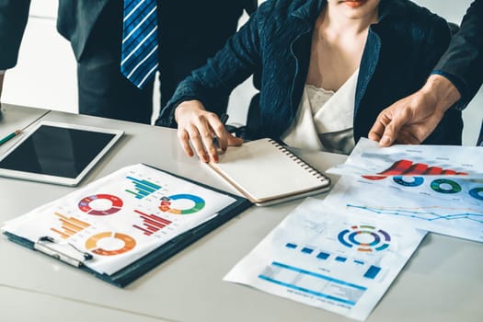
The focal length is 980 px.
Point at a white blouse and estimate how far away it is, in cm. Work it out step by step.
Pixel: (325, 119)
Edges: (301, 147), (358, 69)
Size in the image = sqrt((358 - 301)^2 + (147 - 69)^2) = 97 px
Actual size ≈ 16.6 cm
Depth = focal length * actual size / size in the image = 980 * 16.6 / 97 = 167.7 cm
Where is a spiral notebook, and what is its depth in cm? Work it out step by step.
Pixel: (269, 173)
Edges: (208, 163), (328, 186)
Size in the image = sqrt((328 - 208)^2 + (186 - 163)^2) = 122 px
Actual size ≈ 18.0 cm
Depth = focal length * actual size / size in the image = 980 * 18.0 / 122 = 144.6 cm
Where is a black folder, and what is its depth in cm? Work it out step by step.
Pixel: (160, 250)
Edges: (9, 239), (250, 204)
Size in the image = sqrt((250 - 9)^2 + (239 - 204)^2) = 244 px
Actual size ≈ 31.5 cm
Depth = focal length * actual size / size in the image = 980 * 31.5 / 244 = 126.5 cm
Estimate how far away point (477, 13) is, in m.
1.618
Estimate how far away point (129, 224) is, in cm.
130.5
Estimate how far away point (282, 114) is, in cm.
169.8
